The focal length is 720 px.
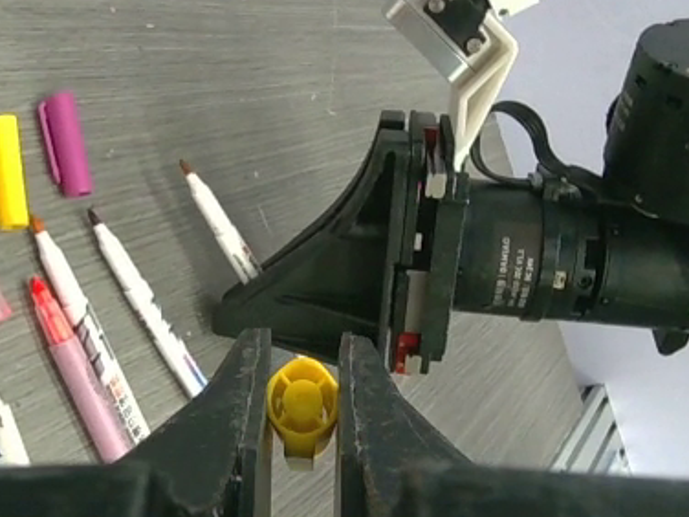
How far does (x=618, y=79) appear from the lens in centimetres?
67.9

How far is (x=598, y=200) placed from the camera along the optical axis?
0.291 meters

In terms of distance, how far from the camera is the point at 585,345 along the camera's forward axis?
76.8 centimetres

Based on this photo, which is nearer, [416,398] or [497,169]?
[416,398]

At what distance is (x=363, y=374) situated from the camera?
118 mm

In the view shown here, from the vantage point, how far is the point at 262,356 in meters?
0.126

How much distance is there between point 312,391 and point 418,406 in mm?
363

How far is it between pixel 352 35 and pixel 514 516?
49.7 cm

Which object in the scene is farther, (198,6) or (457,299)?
(198,6)

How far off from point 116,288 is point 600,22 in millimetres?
553

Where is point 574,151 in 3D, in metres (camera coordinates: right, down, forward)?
(0.223, -0.104, 0.712)

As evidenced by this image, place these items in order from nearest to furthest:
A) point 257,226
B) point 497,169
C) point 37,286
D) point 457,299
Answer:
point 37,286
point 457,299
point 257,226
point 497,169

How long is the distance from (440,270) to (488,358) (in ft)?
0.998

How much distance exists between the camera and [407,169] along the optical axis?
27.7 cm

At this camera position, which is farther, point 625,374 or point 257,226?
point 625,374

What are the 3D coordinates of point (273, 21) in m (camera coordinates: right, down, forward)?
(-0.042, -0.141, 0.429)

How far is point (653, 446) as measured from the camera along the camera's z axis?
2.487ft

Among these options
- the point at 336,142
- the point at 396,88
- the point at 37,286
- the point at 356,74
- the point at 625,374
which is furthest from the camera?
the point at 625,374

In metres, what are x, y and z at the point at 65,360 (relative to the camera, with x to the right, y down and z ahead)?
(-0.103, 0.037, 0.258)

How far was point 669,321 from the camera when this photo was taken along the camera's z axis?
0.292 metres

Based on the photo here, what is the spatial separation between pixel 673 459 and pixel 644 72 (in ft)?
2.012

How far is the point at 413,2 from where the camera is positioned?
261mm

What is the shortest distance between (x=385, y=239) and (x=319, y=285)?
0.121 feet
